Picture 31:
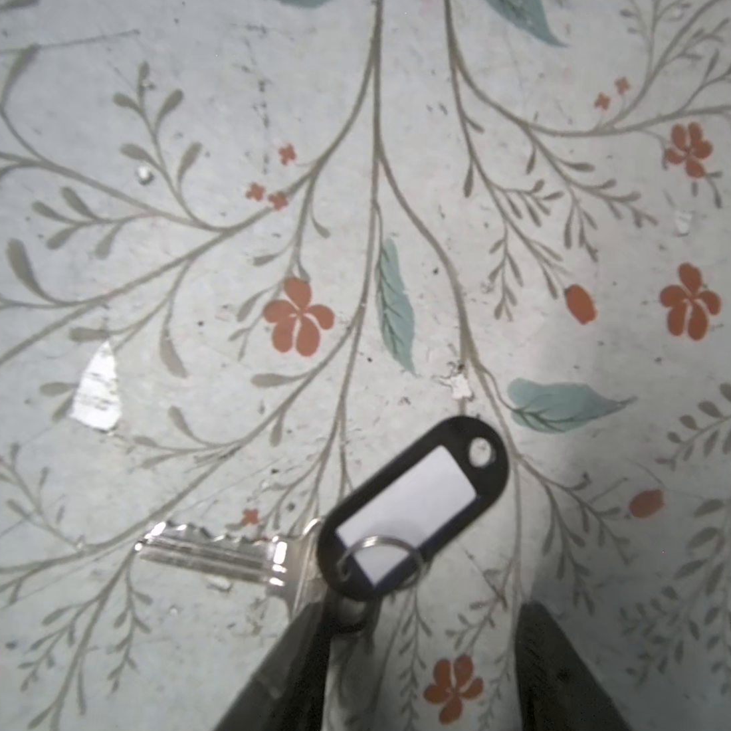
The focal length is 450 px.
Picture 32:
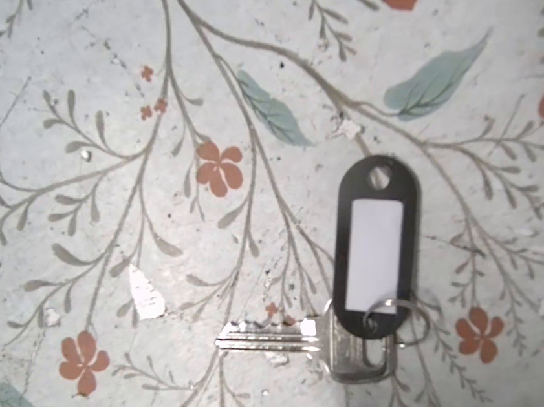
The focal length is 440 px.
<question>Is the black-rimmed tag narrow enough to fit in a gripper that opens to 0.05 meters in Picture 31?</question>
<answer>Yep.</answer>
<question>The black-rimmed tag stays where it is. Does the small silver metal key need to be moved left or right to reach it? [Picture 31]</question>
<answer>Right.</answer>
